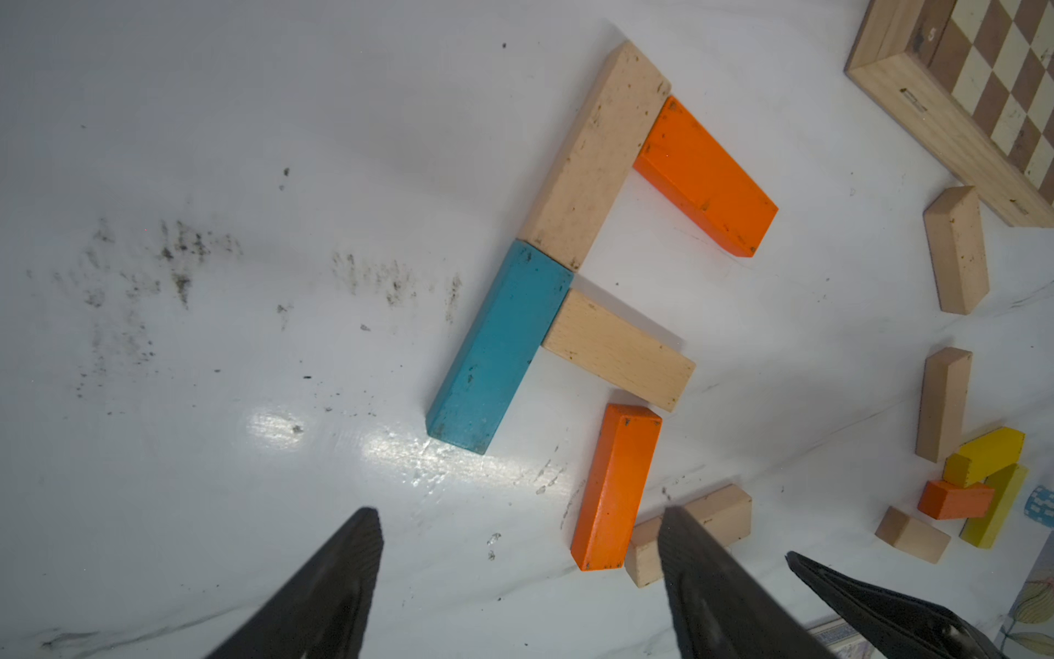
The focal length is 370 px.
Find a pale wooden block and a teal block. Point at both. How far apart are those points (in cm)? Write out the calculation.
Pale wooden block: pixel (590, 337), depth ≈ 17.8 cm
Teal block: pixel (532, 282), depth ≈ 16.2 cm
Offset across the image ≈ 3.7 cm
Depth offset = 17.8 - 16.2 = 1.6 cm
Total distance = sqrt(offset across the image^2 + depth offset^2) = sqrt(3.7^2 + 1.6^2) = 4.0 cm
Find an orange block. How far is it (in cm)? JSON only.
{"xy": [682, 161], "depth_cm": 17.4}
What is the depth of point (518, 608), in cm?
21.7
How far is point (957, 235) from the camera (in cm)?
25.3
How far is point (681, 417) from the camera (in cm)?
22.7
